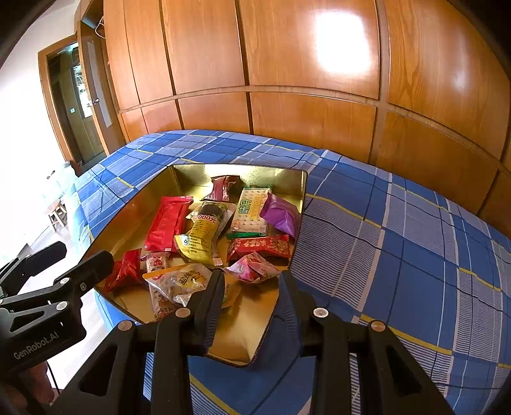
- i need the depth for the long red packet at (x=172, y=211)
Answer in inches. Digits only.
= 12
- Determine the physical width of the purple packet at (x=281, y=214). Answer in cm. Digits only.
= 5
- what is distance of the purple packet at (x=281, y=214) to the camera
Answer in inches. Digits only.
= 10
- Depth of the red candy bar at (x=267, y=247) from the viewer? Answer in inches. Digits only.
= 9
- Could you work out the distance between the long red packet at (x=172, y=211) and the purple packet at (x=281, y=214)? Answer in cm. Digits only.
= 17
